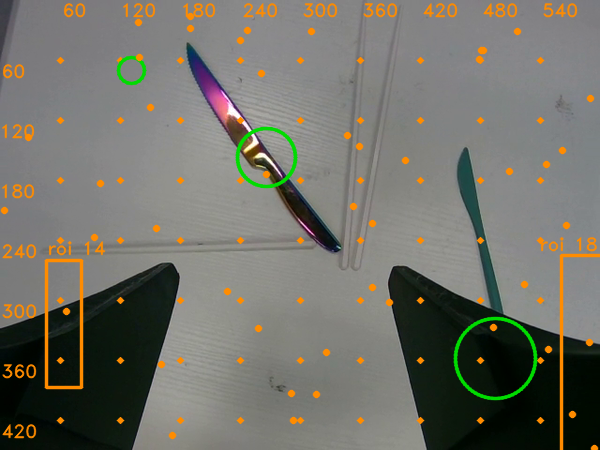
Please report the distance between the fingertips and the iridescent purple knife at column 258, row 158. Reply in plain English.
Measured at the fingertips, my distance to the iridescent purple knife at column 258, row 158 is 18.2 cm.
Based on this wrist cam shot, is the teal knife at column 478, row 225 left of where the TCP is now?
Nope
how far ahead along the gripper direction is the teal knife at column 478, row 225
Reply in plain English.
Measured along the approach axis, the fingertips are short of the teal knife at column 478, row 225 by 12.7 cm.
